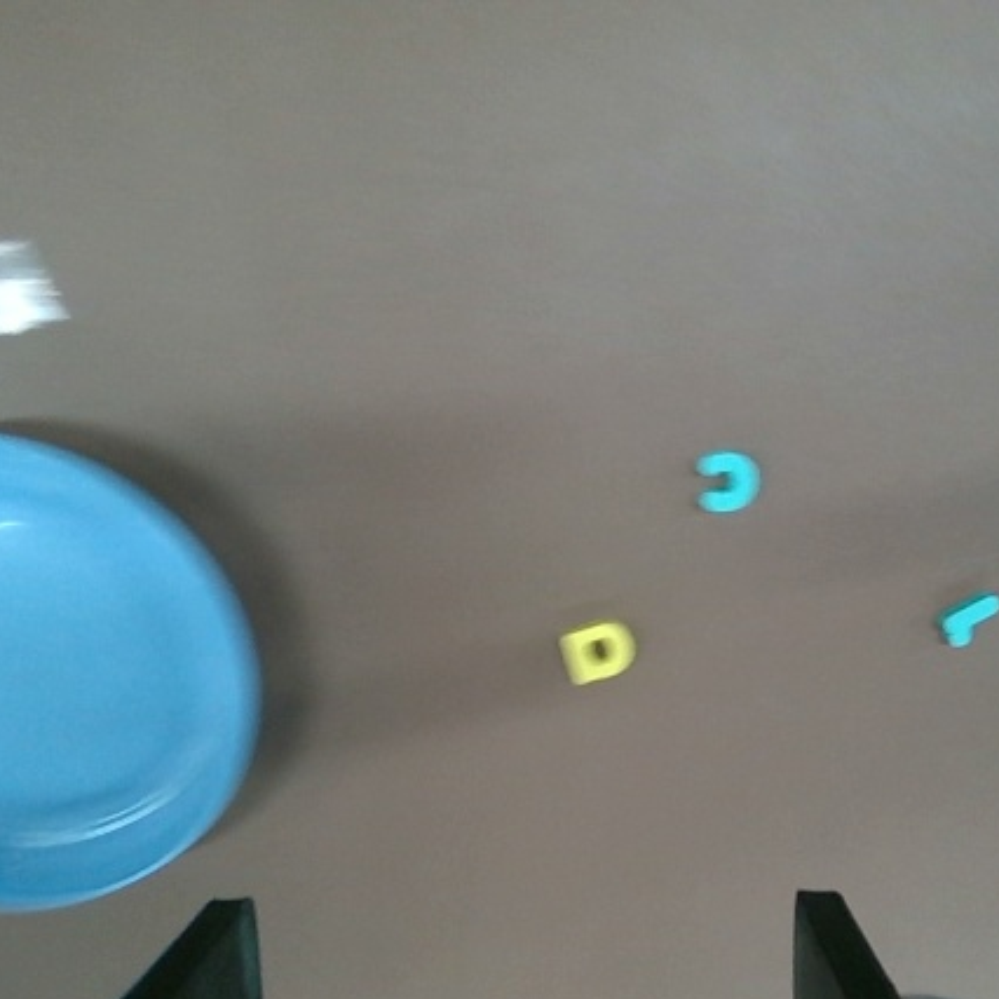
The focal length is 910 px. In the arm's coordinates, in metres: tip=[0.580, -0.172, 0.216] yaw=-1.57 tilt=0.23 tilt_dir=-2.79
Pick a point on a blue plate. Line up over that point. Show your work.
Blue plate: at (48, 669)
Spot straight below the gripper: (518, 560)
Error right in the image ~ -0.195 m
Error up in the image ~ -0.036 m
Image right, in the arm's axes = (cos(yaw), sin(yaw)) = (cos(-1.57), sin(-1.57)) = (0.001, -1.000)
Image up, in the arm's axes = (-sin(yaw), cos(yaw)) = (1.000, 0.001)
Move = error right * image right + error up * image up = -0.195 * (0.001, -1.000) + (-0.036) * (1.000, 0.001) = (-0.036, 0.195) m
Target = tip + move = (0.580, -0.172) + (-0.036, 0.195) = (0.544, 0.023) m
Distance to move = sqrt((-0.036)**2 + 0.195**2) = 0.198 m
Lined up before moving (within 0.02 m)? 0.198 >= 0.02, so no
